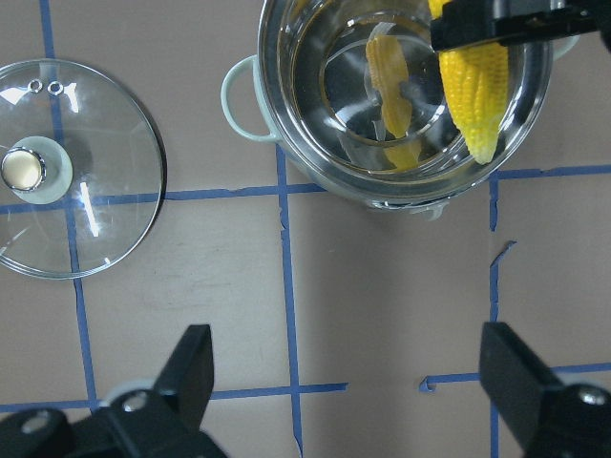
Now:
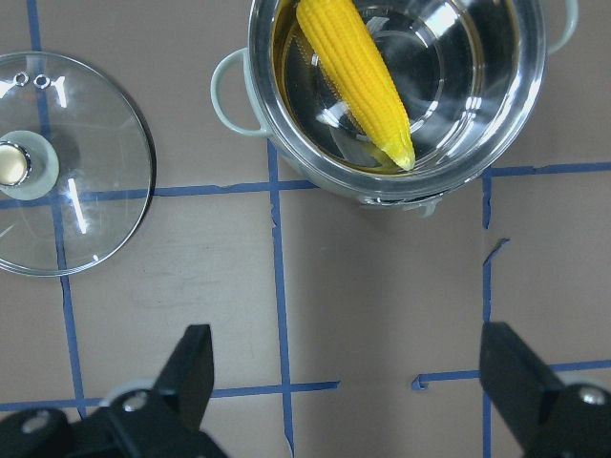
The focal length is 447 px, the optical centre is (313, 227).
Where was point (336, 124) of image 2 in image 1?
[343, 128]
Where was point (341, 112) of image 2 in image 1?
[348, 116]
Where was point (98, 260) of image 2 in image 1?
[110, 262]
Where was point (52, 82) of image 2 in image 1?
[65, 89]
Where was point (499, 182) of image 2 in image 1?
[506, 185]
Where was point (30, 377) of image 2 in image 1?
[43, 377]
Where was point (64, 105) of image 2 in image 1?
[77, 111]
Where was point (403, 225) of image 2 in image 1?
[410, 228]
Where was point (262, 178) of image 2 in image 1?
[270, 182]
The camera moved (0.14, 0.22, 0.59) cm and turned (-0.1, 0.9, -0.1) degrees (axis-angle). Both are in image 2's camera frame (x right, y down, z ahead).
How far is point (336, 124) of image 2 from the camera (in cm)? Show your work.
In image 1: (343, 128)
Lens distortion: small
Without the rotation = (343, 128) rotated by (0.1, -0.9, 0.1) degrees = (336, 127)
Shift in y = 127 − 124 = 3 px, too small to triangulate
Depth ≈ 45.1 cm
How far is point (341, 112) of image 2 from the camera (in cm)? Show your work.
In image 1: (348, 116)
Lens distortion: small
Without the rotation = (348, 116) rotated by (0.1, -0.9, 0.1) degrees = (341, 115)
Shift in y = 115 − 112 = 3 px, too small to triangulate
Depth ≈ 45.1 cm
